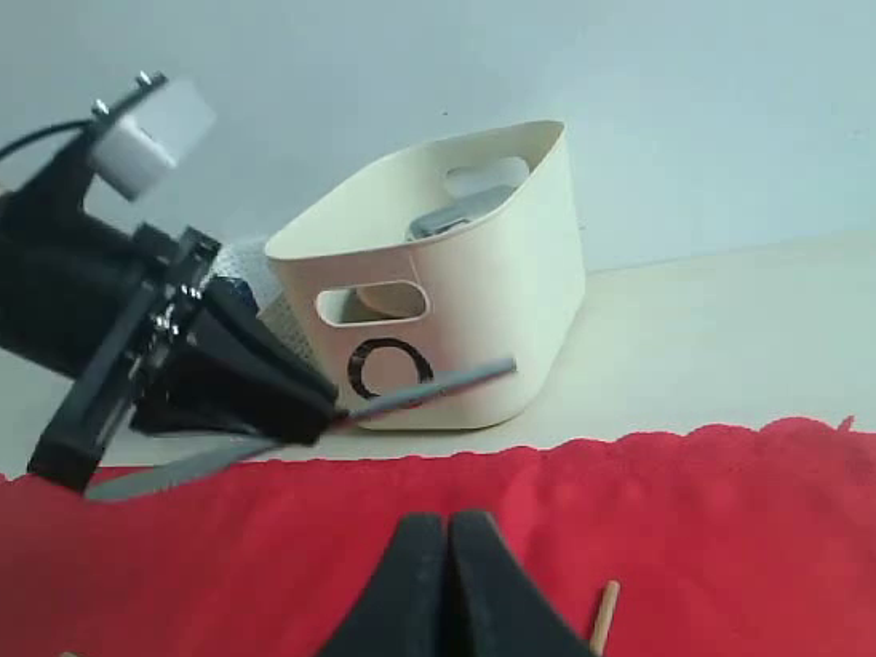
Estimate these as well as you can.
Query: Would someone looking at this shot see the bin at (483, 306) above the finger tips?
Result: Yes.
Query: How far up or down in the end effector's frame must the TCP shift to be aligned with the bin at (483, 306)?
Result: Move 69mm down.
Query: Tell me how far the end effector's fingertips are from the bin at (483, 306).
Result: 376mm in a straight line.
